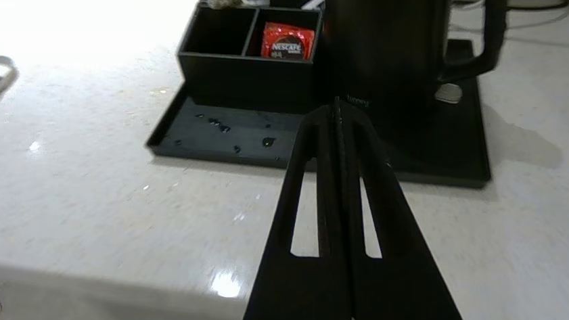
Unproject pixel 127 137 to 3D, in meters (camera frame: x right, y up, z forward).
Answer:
(-0.173, 0.024, 0.490)

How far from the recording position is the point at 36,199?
1.476ft

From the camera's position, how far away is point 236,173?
1.450 ft

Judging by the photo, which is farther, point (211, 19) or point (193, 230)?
point (211, 19)

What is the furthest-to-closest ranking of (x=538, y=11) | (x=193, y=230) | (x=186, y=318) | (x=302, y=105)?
(x=538, y=11)
(x=302, y=105)
(x=193, y=230)
(x=186, y=318)

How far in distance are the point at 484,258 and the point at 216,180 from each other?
25.1cm

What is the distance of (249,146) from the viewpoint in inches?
18.35

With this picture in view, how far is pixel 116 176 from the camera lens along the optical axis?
1.497ft

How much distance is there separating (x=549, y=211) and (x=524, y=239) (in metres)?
0.041

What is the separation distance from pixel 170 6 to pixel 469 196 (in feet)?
1.675

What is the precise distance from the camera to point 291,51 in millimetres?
500

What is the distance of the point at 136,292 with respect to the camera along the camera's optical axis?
371 mm

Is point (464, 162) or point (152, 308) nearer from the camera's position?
point (152, 308)

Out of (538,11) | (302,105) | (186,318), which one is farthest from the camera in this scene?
(538,11)

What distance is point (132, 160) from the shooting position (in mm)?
468

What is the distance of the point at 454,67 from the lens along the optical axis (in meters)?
0.430

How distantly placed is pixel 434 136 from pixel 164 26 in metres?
0.412

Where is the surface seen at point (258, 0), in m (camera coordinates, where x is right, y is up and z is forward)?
(-0.032, 0.200, 0.544)

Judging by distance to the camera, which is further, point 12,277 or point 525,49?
point 525,49

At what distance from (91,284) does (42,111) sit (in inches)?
10.37

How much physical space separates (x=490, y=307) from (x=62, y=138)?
1.516 ft

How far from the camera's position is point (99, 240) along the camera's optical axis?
40.8 cm

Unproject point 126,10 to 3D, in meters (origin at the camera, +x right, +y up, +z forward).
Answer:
(-0.244, 0.230, 0.674)
